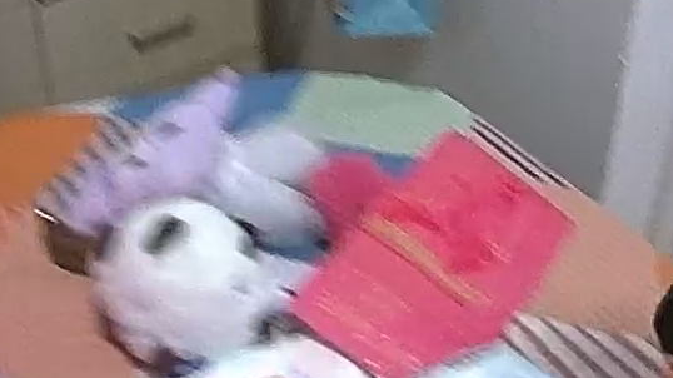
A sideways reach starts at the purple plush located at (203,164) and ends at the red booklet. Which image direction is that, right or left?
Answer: right
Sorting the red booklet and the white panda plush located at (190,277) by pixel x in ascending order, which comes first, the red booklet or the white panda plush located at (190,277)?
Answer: the white panda plush
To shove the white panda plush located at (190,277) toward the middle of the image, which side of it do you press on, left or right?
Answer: left
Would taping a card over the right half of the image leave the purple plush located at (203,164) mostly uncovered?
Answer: yes
